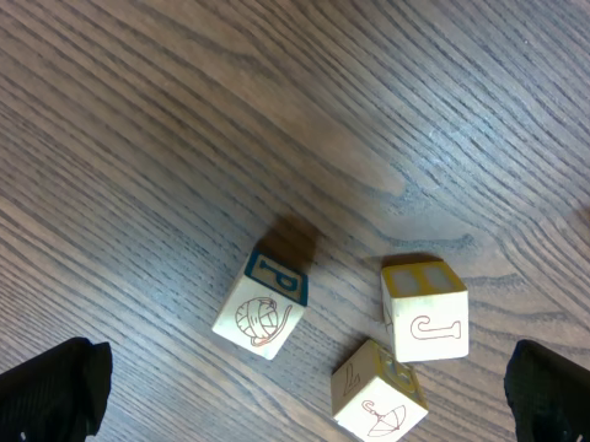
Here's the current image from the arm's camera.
Operator: left/right distance from the fingertips to the small wooden cube at (262,308)
(Unit: cm)
Robot: left: 1.2 centimetres
Operator: Along the approach vector, what's the offset from the TCP to the small wooden cube at (262,308) (cm)?
Robot: around 5.9 centimetres
Operator: distance left right from fingers to the small picture cube at (423,289) (cm)?
Robot: right: 5.4 centimetres
Operator: In this picture, how far from the camera is the small picture cube at (423,289) (cm)?
Robot: around 16.1 centimetres
